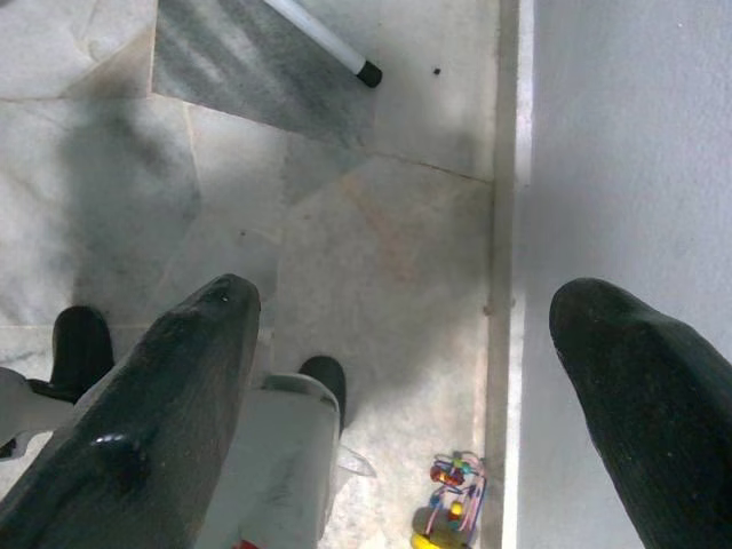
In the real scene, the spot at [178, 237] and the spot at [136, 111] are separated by nineteen centimetres, point to point.
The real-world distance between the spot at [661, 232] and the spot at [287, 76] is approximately fifty-two centimetres.
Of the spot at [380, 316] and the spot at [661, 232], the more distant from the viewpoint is the spot at [380, 316].
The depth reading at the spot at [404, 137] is sixty-five centimetres.
